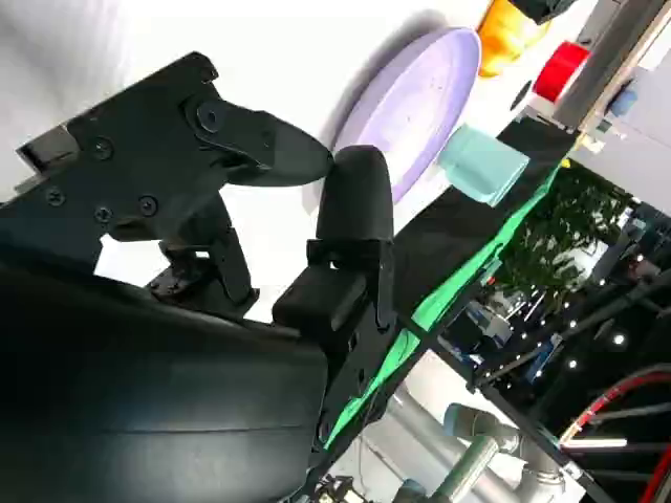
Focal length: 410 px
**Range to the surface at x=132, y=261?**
0.7 ft

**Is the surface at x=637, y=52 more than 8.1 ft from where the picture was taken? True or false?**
False

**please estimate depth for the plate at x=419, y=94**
1.2 ft

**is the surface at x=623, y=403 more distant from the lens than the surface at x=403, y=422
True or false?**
True

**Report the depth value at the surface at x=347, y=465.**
5.6 ft

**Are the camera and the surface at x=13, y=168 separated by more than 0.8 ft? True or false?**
False

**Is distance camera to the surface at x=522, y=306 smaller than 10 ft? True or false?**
False

